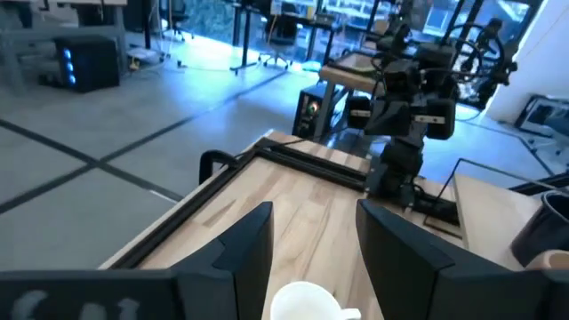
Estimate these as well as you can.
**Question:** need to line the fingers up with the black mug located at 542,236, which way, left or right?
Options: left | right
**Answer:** right

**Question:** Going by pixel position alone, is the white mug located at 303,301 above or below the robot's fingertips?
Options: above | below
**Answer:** below

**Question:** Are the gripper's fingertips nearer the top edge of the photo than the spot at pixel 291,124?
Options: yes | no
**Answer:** no

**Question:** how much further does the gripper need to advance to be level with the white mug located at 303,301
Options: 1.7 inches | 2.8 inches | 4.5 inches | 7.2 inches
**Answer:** 7.2 inches

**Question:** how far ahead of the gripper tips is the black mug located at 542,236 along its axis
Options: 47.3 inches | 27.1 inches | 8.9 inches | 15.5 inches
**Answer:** 8.9 inches

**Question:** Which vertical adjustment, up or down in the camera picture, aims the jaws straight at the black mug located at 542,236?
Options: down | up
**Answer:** down

